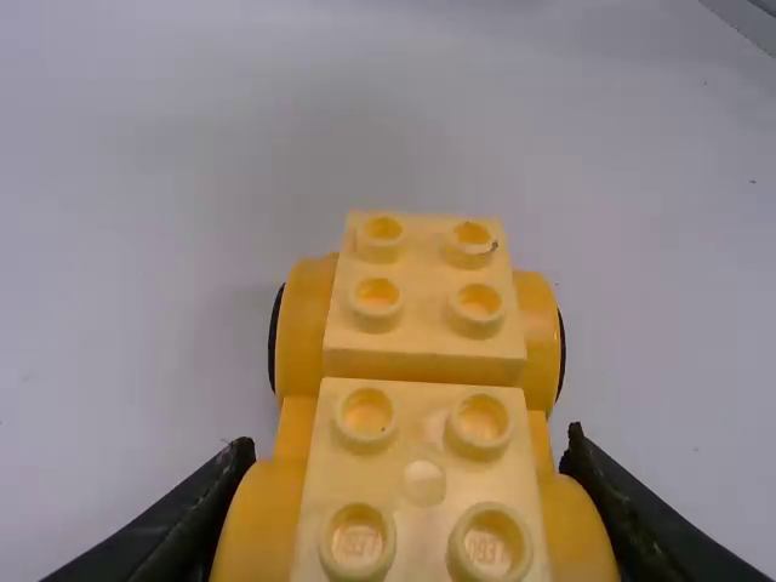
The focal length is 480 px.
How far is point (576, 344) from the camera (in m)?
0.131
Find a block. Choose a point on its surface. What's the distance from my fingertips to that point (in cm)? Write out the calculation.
Where the fingertips would meet: at (400, 467), depth: about 9.5 cm
Block: at (421, 490), depth: about 6.2 cm
Ahead = object depth - fingertip depth = 6.2 - 9.5 = -3.3 cm
Right of the fingertips: about 0.3 cm
Down from the fingertips: about -0.9 cm
Total distance = sqrt(ahead^2 + right^2 + down^2) = sqrt((-3.3)^2 + 0.3^2 + (-0.9)^2) = 3.4 cm
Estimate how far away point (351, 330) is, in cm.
7.6
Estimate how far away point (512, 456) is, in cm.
6.7
